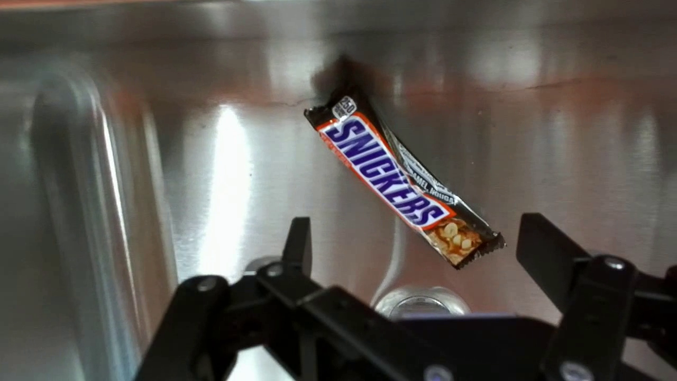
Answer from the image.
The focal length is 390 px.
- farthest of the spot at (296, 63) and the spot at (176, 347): The spot at (296, 63)
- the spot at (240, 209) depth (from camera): 24.4 centimetres
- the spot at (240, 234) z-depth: 24.9 centimetres
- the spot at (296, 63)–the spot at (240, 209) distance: 9.6 centimetres
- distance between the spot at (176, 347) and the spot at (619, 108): 23.3 centimetres
